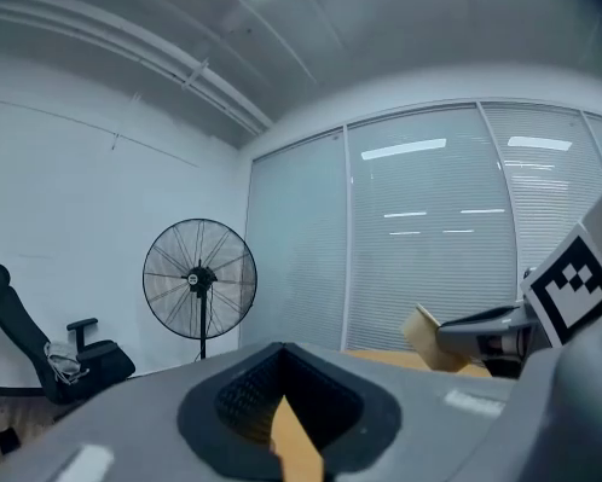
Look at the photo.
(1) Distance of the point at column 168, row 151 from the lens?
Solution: The point at column 168, row 151 sits about 52.4 in away.
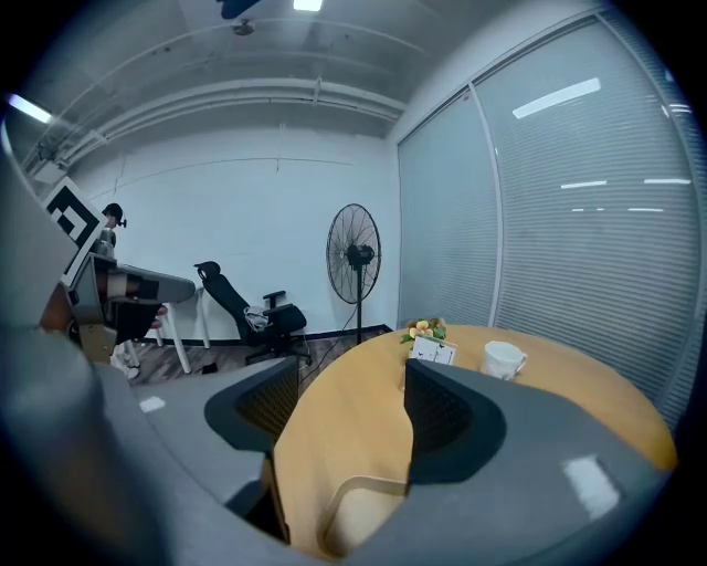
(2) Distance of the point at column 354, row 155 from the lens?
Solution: The point at column 354, row 155 sits about 66.4 in away.
